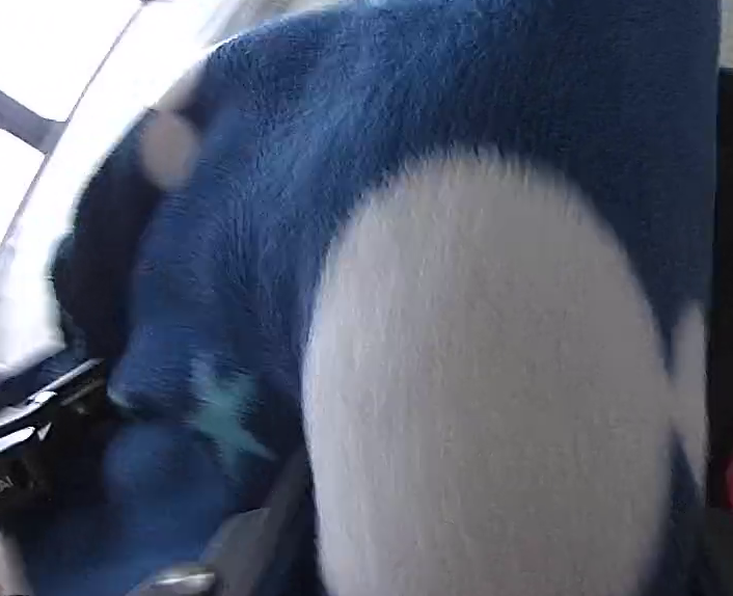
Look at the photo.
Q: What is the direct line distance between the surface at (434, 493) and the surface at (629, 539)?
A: 27 millimeters.
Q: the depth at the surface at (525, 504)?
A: 77 millimeters.
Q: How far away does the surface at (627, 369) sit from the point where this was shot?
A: 81 millimeters.
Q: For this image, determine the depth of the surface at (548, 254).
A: 85 millimeters.
